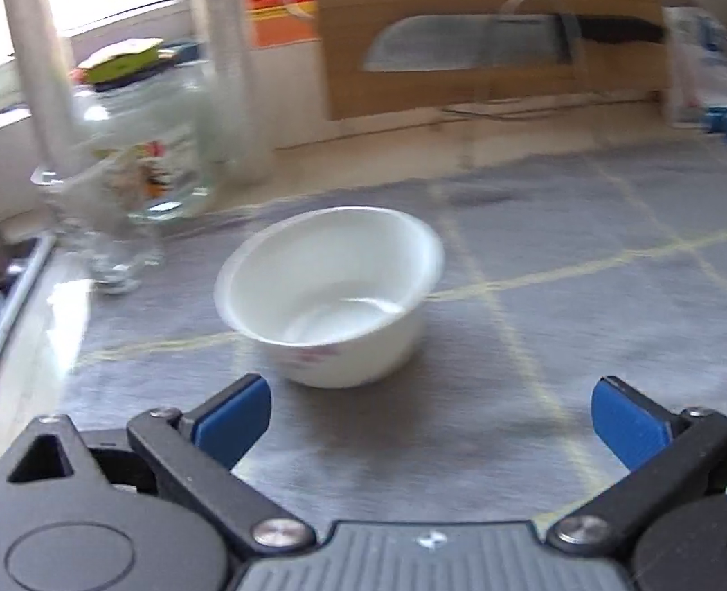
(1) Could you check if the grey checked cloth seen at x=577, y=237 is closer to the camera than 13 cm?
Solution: no
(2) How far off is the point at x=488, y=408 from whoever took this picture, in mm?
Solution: approximately 238 mm
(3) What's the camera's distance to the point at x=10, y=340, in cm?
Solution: approximately 33.4 cm
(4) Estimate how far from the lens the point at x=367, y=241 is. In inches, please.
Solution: approximately 11.6 in
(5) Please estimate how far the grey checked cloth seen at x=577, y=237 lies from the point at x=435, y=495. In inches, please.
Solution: approximately 8.2 in
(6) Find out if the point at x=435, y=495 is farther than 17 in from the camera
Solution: no
